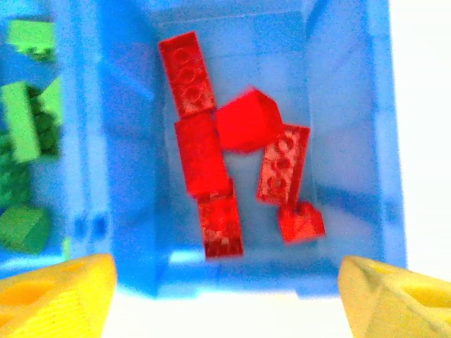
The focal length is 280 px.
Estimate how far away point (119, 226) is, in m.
0.148
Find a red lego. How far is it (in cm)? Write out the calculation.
Position in the image: (180, 51)
Edge pixels: (176, 36), (198, 112)
Size in the image = √((198 − 176)² + (112 − 36)²) = 79 px
True size ≈ 6.5 cm
Distance from the camera = focal length × true size ÷ size in the image = 280 × 6.5 ÷ 79 = 23.0 cm
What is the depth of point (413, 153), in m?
0.233
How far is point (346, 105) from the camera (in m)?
0.165
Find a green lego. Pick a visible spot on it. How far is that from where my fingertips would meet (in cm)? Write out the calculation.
Where the fingertips would meet: at (228, 267), depth ≈ 9.4 cm
Green lego: at (24, 224), depth ≈ 22.8 cm
Ahead = object depth − fingertip depth = 22.8 − 9.4 = 13.4 cm
Right of the fingertips ≈ -16.8 cm
Down from the fingertips ≈ 1.3 cm
Distance = √(ahead² + right² + down²) = √(13.4² + (-16.8)² + 1.3²) = 21.5 cm
